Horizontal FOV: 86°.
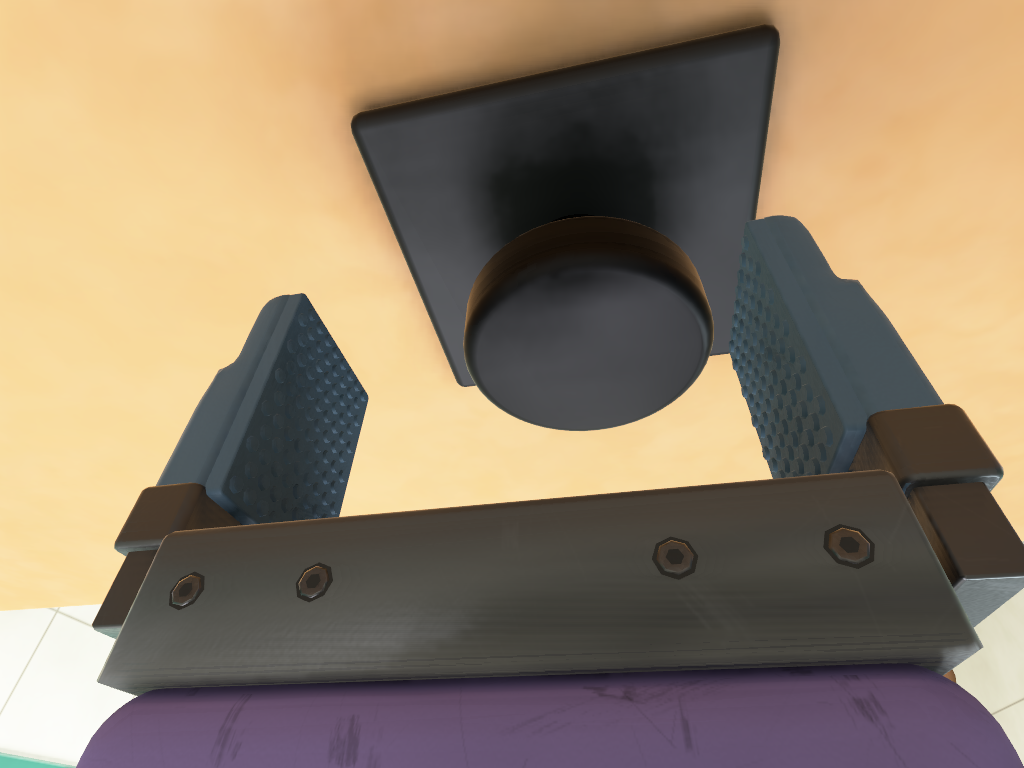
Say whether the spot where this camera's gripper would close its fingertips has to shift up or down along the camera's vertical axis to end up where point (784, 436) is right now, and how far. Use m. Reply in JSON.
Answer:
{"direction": "down", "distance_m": 0.024}

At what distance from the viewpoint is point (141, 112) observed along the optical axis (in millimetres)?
150

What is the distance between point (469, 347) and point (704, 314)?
59 millimetres

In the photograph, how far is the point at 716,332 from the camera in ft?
0.646

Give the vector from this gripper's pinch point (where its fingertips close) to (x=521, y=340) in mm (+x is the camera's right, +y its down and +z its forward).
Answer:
(-1, 4, 9)

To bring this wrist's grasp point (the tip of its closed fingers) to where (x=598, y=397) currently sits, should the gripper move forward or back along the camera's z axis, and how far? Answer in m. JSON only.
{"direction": "forward", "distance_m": 0.025}

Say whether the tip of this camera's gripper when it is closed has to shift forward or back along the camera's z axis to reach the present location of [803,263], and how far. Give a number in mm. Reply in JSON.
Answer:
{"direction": "back", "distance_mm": 34}

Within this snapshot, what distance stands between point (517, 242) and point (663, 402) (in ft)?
0.204

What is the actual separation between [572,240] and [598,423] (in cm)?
6.0

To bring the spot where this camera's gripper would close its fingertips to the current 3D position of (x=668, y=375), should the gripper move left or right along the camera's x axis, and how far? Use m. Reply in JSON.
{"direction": "right", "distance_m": 0.039}

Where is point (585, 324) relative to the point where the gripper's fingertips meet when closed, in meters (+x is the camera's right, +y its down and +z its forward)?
(0.015, 0.000, 0.004)

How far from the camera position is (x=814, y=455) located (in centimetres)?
8.7

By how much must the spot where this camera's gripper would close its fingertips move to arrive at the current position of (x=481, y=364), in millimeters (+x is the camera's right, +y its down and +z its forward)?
(-12, 9, 15)

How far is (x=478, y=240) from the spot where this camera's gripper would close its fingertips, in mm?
51

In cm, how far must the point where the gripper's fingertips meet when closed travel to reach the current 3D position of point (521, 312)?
0.3

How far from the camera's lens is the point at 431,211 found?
0.162 meters

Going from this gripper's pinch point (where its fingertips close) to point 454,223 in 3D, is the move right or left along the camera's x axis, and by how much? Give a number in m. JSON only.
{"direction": "left", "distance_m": 0.021}

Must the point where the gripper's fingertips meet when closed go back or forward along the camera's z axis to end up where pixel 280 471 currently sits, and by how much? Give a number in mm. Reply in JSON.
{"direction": "back", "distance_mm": 25}

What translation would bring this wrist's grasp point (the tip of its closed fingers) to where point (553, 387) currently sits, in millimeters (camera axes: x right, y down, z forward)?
(8, 16, 22)

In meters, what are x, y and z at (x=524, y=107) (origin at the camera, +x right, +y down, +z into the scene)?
(0.003, -0.071, 0.140)
